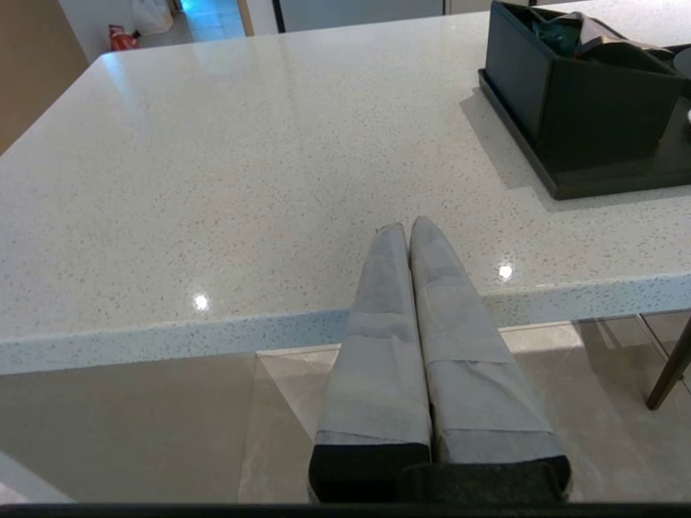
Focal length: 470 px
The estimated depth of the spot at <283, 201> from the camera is 40.9 cm.
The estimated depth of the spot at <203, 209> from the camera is 41.3 cm.
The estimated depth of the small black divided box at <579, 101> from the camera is 37.2 cm.
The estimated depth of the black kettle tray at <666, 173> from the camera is 35.5 cm.
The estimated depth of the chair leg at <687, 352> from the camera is 95.1 cm.
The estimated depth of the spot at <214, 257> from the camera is 36.5 cm.
